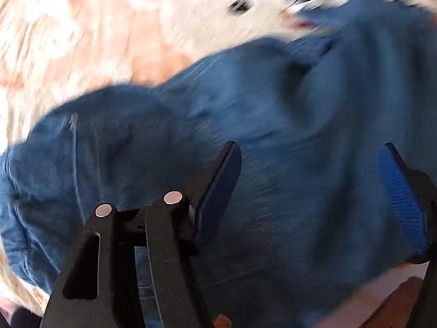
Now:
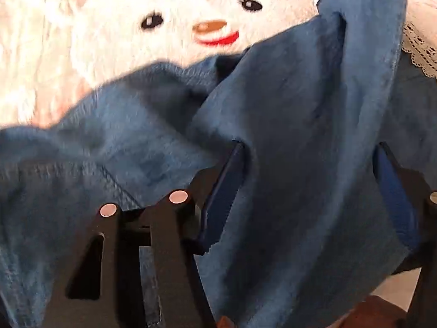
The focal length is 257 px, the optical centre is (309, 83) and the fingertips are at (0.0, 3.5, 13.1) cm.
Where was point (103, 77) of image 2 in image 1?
[204, 51]
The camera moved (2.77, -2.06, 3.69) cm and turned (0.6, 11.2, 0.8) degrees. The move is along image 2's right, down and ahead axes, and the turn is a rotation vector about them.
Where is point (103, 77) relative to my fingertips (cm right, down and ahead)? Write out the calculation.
In image 1: (204, 51)
Lens distortion: too large to triangulate
Depth by eye ≈ 15.2 cm
Right of the camera ≈ -16.1 cm
Down from the camera ≈ -0.5 cm
From the fingertips = (right, down, depth) − fingertips = (-16.1, -0.5, 15.2) − (0.0, 3.5, 13.1) = (-16.1, -4.0, 2.1) cm
If I closed now, would that point be between the fingertips? no
